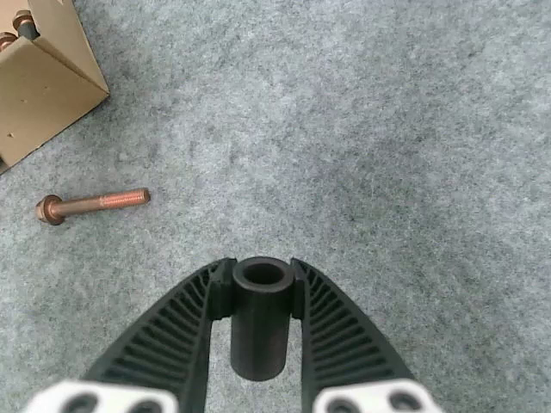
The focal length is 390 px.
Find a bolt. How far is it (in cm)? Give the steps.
Pixel: (90, 205)
Endpoints: (36, 211), (145, 203)
Size in pixels = √((145 − 36)² + (211 − 203)²) = 109 px
Actual size ≈ 7.3 cm
Depth = focal length × actual size / size in pixels = 390 × 7.3 / 109 = 26.1 cm
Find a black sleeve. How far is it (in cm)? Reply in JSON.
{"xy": [258, 314], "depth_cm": 11.8}
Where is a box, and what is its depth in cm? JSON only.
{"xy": [40, 69], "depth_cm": 23.0}
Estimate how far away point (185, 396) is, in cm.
7.8
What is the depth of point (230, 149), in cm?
24.2
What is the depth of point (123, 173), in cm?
26.1
